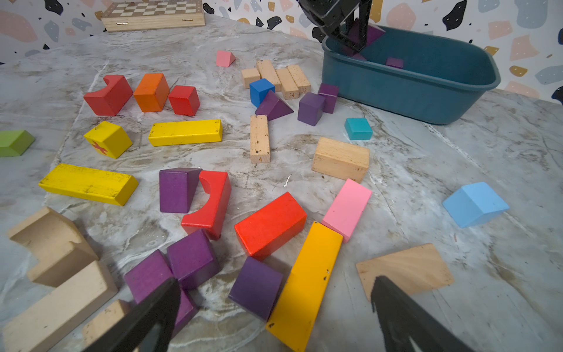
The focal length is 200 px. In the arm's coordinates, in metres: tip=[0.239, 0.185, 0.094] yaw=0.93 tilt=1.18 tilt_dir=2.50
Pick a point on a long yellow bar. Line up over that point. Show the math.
Long yellow bar: at (290, 324)
Spot straight below the gripper: (278, 312)
Offset right in the picture ≈ 0.009 m
Offset up in the picture ≈ -0.007 m
Picture right, in the arm's axes = (cos(yaw), sin(yaw)) = (cos(0.93), sin(0.93)) = (0.598, 0.802)
Picture up, in the arm's axes = (-sin(yaw), cos(yaw)) = (-0.802, 0.598)
Move = offset right × picture right + offset up × picture up = 0.009 × (0.598, 0.802) + (-0.007) × (-0.802, 0.598) = (0.011, 0.003) m
Target = tip + move = (0.239, 0.185) + (0.011, 0.003) = (0.250, 0.188) m
Length of the move = √(0.011² + 0.003²) = 0.011 m
Already lined up (within 0.02 m)? 0.011 < 0.02, so yes
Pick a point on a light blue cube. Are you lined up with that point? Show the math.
Light blue cube: at (474, 206)
Spot straight below the gripper: (278, 312)
Offset right in the picture ≈ 0.185 m
Offset up in the picture ≈ 0.078 m
Picture right, in the arm's axes = (cos(yaw), sin(yaw)) = (cos(0.93), sin(0.93)) = (0.598, 0.802)
Picture up, in the arm's axes = (-sin(yaw), cos(yaw)) = (-0.802, 0.598)
Move = offset right × picture right + offset up × picture up = 0.185 × (0.598, 0.802) + 0.078 × (-0.802, 0.598) = (0.048, 0.195) m
Target = tip + move = (0.239, 0.185) + (0.048, 0.195) = (0.287, 0.380) m
Length of the move = √(0.048² + 0.195²) = 0.201 m
Lined up (within 0.02 m)? 0.201 ≥ 0.02, so no
